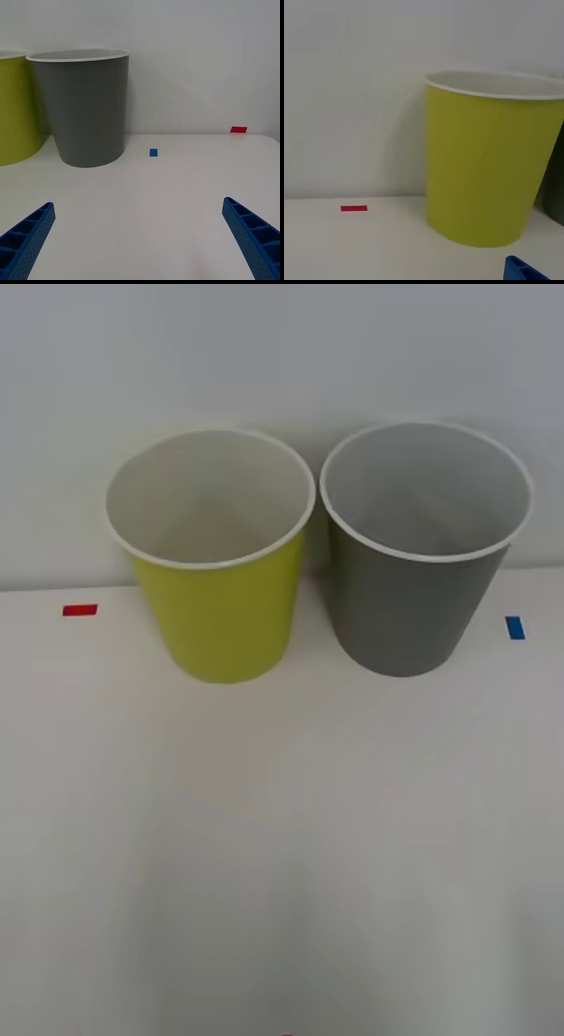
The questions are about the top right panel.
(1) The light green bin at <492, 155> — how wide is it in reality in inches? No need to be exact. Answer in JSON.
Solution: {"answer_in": 7}
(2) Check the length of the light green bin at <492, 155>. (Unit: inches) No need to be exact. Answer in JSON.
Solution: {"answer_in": 11}
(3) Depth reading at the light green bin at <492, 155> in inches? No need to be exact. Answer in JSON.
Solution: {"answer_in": 18}
